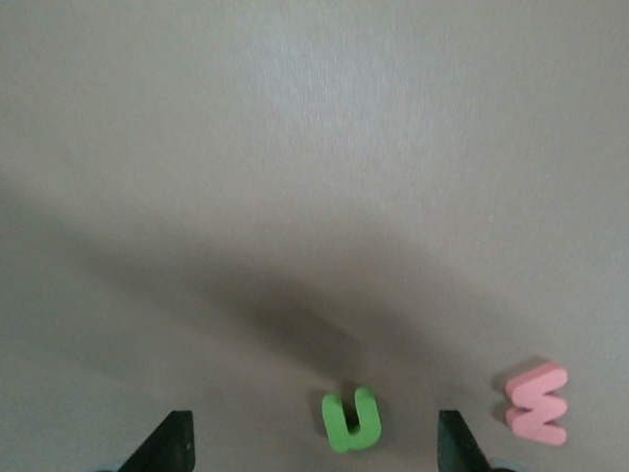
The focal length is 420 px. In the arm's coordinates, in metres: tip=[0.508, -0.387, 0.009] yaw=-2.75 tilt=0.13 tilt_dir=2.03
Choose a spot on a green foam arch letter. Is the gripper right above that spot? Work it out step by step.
Green foam arch letter: pixel (368, 431)
Spot straight below the gripper: (319, 395)
Gap right in the image ≈ 0.021 m
Gap up in the image ≈ -0.014 m
Image right, in the arm's axes = (cos(yaw), sin(yaw)) = (cos(-2.75), sin(-2.75)) = (-0.924, -0.382)
Image up, in the arm's axes = (-sin(yaw), cos(yaw)) = (0.382, -0.924)
Move = gap right × image right + gap up × image up = 0.021 × (-0.924, -0.382) + (-0.014) × (0.382, -0.924) = (-0.025, 0.005) m
New position = tip + move = (0.508, -0.387) + (-0.025, 0.005) = (0.483, -0.382) m
Length of the move = √((-0.025)² + 0.005²) = 0.025 m
Lined up (within 0.02 m)? 0.025 ≥ 0.02, so no
